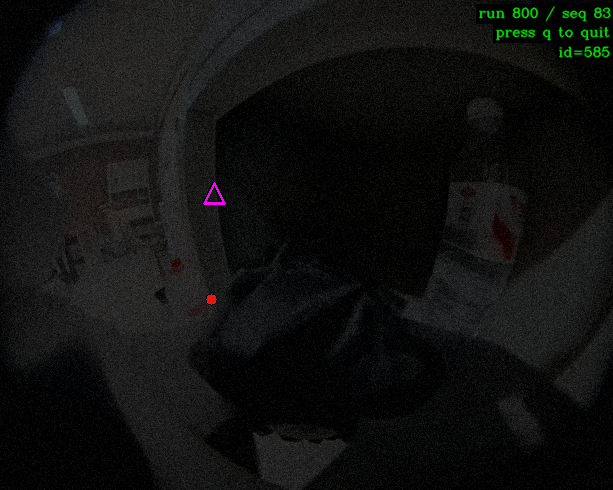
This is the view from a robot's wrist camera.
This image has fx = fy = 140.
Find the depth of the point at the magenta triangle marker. 4.3 in
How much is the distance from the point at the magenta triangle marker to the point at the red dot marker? 4.3 in
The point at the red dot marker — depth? 5.3 in
